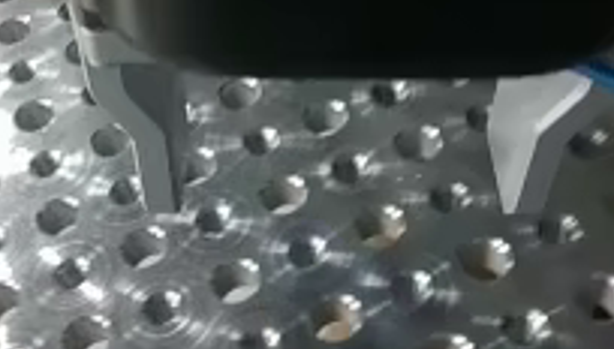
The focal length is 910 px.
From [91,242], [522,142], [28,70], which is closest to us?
[522,142]

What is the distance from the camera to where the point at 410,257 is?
0.548ft

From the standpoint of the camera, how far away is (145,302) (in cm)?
16.8

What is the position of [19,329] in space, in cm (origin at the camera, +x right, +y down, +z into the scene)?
(-5.3, 2.9, 16.8)

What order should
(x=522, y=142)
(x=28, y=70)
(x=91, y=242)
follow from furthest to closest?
(x=28, y=70), (x=91, y=242), (x=522, y=142)

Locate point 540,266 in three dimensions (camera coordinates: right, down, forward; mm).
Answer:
(41, 16, 163)

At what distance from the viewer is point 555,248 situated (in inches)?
6.48

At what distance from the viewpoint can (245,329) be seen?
0.16m

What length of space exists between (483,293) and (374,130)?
0.04 meters

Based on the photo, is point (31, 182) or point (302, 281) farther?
point (31, 182)

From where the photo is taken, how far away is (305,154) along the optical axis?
18.2 centimetres

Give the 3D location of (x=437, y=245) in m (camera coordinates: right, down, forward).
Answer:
(0.024, 0.013, 0.168)

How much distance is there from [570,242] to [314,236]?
4.6cm

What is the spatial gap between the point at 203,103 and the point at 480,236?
0.07 m

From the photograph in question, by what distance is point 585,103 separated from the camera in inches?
5.49

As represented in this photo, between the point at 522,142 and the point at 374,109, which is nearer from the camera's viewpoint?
the point at 522,142

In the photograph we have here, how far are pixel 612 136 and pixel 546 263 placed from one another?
0.03 m

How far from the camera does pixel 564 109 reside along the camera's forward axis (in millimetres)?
140

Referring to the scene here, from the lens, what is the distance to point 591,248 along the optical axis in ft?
0.54

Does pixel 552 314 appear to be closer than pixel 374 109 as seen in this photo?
Yes

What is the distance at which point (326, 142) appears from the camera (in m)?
0.18

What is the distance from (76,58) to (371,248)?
8.4cm

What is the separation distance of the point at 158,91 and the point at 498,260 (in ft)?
0.22
